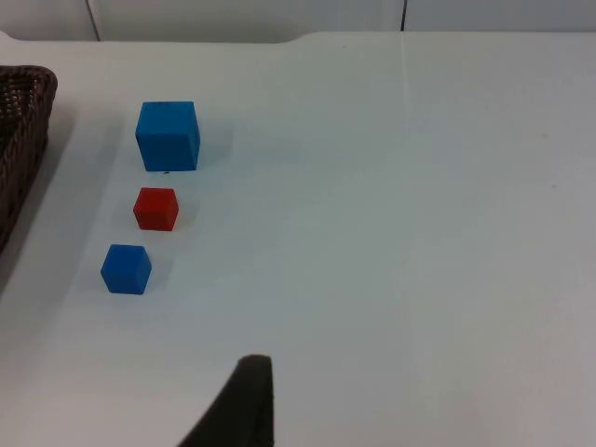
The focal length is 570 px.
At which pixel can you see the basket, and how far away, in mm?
[23,122], 508 mm

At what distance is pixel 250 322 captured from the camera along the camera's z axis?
451mm

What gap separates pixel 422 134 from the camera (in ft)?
1.958

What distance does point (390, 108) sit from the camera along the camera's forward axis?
2.058 ft

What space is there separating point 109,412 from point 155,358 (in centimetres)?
4.9

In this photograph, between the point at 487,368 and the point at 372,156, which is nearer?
the point at 487,368

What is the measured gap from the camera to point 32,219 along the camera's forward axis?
0.531 meters

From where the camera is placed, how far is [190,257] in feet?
1.630

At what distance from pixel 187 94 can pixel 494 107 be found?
13.45 inches

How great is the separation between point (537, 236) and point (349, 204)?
16.8 centimetres

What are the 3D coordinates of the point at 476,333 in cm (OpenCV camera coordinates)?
(13.8, 7.3, 44.0)

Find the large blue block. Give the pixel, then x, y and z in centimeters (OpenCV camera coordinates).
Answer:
[169,137], at (-12.0, -9.6, 53.4)

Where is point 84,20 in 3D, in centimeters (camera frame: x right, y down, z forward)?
(-27.6, -28.5, 74.3)

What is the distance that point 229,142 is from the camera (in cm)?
59.6

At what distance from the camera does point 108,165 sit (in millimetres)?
577

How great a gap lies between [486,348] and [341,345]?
109 mm

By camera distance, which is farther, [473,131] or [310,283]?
[473,131]

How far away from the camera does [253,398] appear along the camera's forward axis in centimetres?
9.5

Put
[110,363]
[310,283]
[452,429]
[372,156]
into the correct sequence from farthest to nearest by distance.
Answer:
[372,156] → [310,283] → [110,363] → [452,429]
